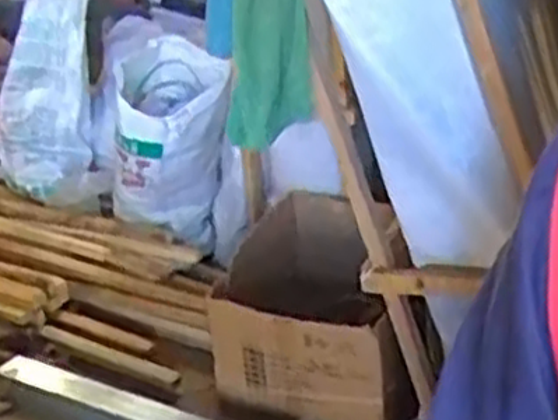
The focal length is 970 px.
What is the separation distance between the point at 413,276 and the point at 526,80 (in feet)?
1.178

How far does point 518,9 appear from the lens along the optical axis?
1521 millimetres

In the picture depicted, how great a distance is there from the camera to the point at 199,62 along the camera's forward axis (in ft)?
7.853

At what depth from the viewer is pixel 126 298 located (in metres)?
2.609

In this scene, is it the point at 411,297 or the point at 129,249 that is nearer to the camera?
the point at 411,297

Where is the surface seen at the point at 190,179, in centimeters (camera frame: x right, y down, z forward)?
(-21.8, -7.5, 240.3)

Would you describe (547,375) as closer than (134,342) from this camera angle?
Yes

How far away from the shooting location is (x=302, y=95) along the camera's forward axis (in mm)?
1504

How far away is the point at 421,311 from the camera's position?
158.6 centimetres

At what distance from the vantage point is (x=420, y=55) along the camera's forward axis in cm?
145.7

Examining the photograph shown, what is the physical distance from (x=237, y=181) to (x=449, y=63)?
3.035 ft

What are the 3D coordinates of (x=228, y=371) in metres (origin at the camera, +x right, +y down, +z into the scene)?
(-0.100, 0.320, 1.940)

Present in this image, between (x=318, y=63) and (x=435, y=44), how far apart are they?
183mm

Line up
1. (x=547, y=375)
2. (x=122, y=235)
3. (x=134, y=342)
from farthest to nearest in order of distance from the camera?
(x=122, y=235), (x=134, y=342), (x=547, y=375)

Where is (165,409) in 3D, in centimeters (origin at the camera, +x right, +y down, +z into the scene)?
(-24.3, 42.8, 210.7)

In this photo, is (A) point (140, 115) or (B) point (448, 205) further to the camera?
(A) point (140, 115)

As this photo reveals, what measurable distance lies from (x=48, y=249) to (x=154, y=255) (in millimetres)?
433

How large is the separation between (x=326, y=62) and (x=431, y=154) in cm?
21.8

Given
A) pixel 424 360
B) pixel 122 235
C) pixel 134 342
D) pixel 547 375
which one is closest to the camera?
pixel 547 375

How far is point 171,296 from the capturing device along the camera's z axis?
2562mm

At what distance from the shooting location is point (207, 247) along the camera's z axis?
2.505 m

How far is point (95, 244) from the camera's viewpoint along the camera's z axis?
2735mm

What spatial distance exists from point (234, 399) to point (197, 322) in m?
0.585
